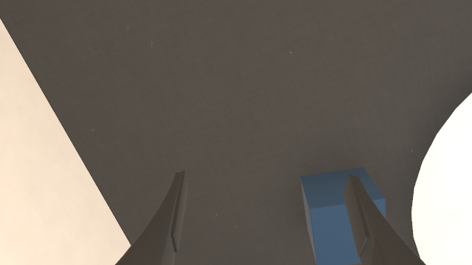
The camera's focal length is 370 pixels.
Robot, is the spot at pixel (193, 51) under 11 centimeters from your finger tips?
1) Yes 2) No
2) No
Robot, is the cube under 7 centimeters from your finger tips?
1) No 2) Yes
1) No
Robot, is the spot at pixel (138, 171) under 10 centimeters from your finger tips?
1) No 2) Yes
1) No
Robot, is the spot at pixel (366, 121) under 26 centimeters from your finger tips?
1) No 2) Yes
2) Yes
